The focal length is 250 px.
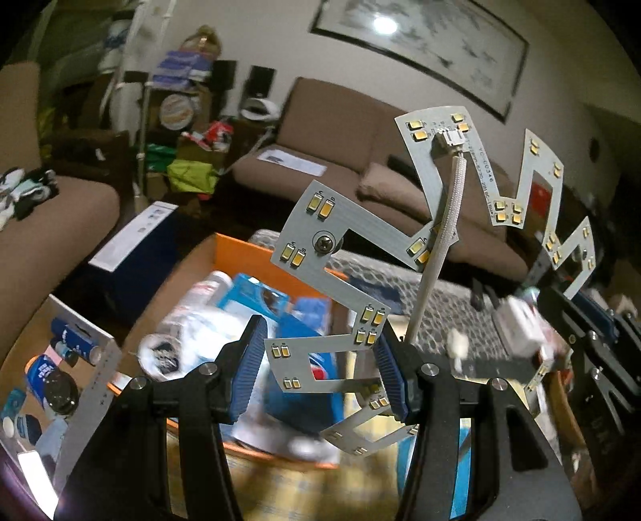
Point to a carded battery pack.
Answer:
(52,361)

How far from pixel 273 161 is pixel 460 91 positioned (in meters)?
1.555

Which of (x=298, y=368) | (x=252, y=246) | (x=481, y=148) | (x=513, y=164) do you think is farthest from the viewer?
(x=513, y=164)

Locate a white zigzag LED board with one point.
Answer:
(306, 228)

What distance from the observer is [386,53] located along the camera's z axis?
1.256 meters

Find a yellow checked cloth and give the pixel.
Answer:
[281, 489]

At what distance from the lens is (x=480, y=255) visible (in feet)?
3.811

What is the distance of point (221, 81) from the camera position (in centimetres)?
121.8

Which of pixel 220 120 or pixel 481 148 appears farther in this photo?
pixel 220 120

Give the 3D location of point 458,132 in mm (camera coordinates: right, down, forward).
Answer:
(59, -53, 82)

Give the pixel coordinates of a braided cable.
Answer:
(437, 249)

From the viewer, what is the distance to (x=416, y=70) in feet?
4.258

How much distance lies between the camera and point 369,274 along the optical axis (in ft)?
1.981

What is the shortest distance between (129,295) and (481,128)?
2.375 m

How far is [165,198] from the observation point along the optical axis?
1.242 meters

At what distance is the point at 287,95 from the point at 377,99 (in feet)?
2.078

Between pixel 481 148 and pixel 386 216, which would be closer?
pixel 481 148

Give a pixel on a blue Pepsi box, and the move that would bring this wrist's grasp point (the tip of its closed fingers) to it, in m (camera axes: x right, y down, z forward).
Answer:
(306,409), offset (-0.012, 0.116, 0.085)

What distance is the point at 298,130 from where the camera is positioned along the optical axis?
141.8 cm

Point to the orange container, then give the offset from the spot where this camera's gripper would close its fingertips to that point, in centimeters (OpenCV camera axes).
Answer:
[257,251], offset (-10.1, -4.8, 26.8)

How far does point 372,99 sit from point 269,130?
2.463ft

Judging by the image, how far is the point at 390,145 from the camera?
1433mm

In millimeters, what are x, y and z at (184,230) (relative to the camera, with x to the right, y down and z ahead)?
(-687, -145, 1130)
